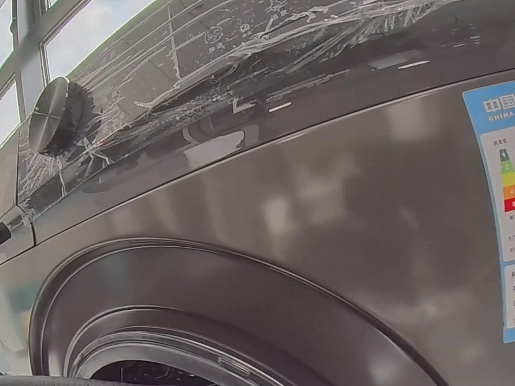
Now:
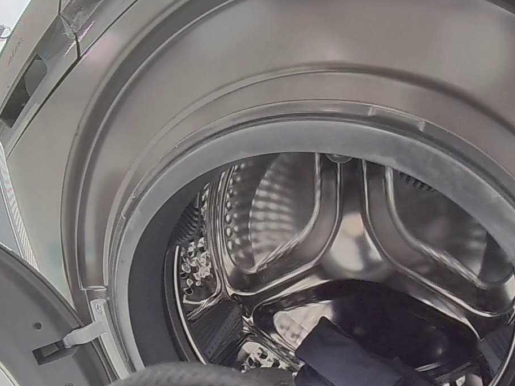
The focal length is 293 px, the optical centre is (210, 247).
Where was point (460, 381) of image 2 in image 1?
out of view
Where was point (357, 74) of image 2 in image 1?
[211, 328]
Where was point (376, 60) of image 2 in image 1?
[222, 323]
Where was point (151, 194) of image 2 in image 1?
[91, 358]
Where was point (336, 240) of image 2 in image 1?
hidden
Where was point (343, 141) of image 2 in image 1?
[199, 372]
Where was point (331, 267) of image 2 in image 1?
hidden
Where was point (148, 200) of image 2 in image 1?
[89, 361]
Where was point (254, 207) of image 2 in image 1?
hidden
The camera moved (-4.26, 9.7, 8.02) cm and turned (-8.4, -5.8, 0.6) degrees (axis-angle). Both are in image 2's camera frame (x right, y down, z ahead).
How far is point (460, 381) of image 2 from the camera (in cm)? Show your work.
In image 1: out of view, so can't triangulate
Depth ≈ 32.3 cm
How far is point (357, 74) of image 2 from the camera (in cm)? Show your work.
In image 1: (211, 328)
Lens distortion: too large to triangulate
Depth ≈ 10.4 cm
